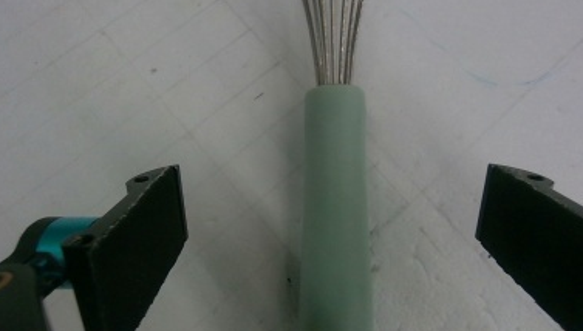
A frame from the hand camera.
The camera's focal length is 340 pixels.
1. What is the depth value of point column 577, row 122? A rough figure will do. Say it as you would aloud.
one hundred forty-two millimetres
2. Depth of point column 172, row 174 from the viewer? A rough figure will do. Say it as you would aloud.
ninety millimetres
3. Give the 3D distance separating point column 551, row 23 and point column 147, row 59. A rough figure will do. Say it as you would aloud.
one hundred seventy-eight millimetres
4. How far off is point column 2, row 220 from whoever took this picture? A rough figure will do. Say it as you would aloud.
one hundred twenty-five millimetres
